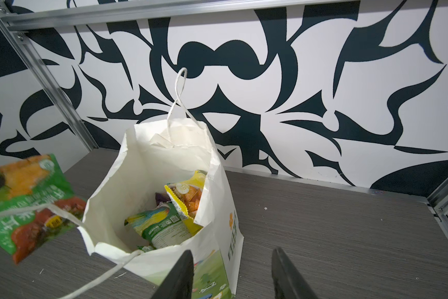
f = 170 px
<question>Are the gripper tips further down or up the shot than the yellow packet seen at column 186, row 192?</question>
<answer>Down.</answer>
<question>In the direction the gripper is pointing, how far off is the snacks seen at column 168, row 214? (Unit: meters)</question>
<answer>0.166 m.</answer>
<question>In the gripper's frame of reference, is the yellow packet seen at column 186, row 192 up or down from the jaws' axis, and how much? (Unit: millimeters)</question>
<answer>Down: 74 mm.</answer>
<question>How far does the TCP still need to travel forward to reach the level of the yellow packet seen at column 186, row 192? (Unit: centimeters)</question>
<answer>14.7 cm.</answer>
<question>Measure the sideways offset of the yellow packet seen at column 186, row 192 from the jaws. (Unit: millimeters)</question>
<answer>Left: 66 mm.</answer>
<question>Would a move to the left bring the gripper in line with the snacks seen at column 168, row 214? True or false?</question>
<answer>True.</answer>
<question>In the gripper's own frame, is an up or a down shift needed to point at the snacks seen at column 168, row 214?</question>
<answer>Down.</answer>
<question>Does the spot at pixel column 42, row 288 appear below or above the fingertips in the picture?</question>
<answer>Below.</answer>
